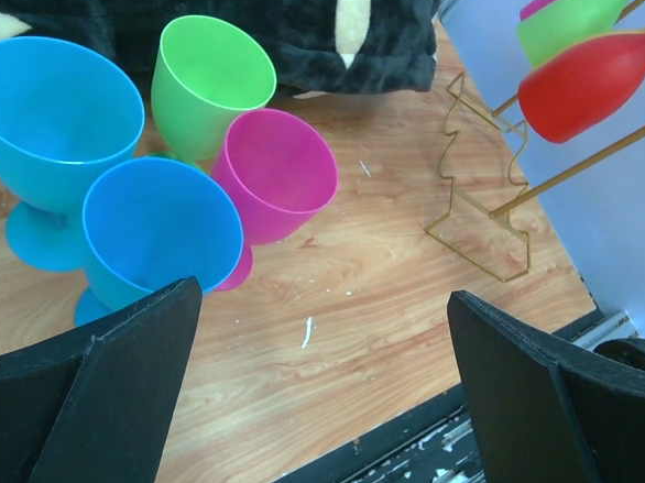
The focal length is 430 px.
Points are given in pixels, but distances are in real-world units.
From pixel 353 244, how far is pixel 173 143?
9.84 inches

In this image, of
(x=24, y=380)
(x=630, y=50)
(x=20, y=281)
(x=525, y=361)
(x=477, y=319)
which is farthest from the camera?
(x=630, y=50)

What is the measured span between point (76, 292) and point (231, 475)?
7.64 inches

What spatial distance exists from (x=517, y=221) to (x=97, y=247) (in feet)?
2.12

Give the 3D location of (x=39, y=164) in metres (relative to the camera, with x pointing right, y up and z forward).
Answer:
(-0.143, 0.039, 0.216)

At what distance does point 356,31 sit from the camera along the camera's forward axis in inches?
16.17

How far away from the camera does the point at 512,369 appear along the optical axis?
0.10 metres

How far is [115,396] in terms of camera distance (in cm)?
9.2

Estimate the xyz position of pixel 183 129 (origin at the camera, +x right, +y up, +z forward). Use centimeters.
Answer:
(-9.9, 8.0, 30.7)

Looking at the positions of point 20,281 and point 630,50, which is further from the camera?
point 630,50

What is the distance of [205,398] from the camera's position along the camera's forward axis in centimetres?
35.8

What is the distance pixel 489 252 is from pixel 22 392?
0.64 meters

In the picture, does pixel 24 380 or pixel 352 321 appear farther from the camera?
pixel 352 321

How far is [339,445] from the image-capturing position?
1.309 feet

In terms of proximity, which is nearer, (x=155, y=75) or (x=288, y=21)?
(x=155, y=75)

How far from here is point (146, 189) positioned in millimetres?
261

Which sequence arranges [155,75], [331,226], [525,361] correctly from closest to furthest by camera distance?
1. [525,361]
2. [155,75]
3. [331,226]

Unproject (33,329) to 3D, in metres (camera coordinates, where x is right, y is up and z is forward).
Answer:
(-0.217, -0.066, 0.320)

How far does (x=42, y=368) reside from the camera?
7.3 centimetres

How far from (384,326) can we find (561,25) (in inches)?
16.17

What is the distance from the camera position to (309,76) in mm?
414

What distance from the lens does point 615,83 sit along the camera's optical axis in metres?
0.39

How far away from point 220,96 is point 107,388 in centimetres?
31.8
